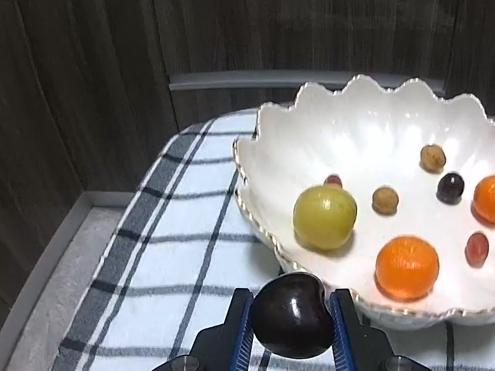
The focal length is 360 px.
Q1. Does the dark cherry @ (290,317) fall short of being as close to the camera as the yellow-green fruit @ (325,210)?
A1. no

Q2. If the robot grabbed at the view's centre and missed the yellow-green fruit @ (325,210), on which side of the yellow-green fruit @ (325,210) did that attempt land, left or right?
A2. left

Q3. Assuming they are the same real size, which would fill less of this camera's frame, the dark cherry @ (290,317) or the yellow-green fruit @ (325,210)?
A3. the yellow-green fruit

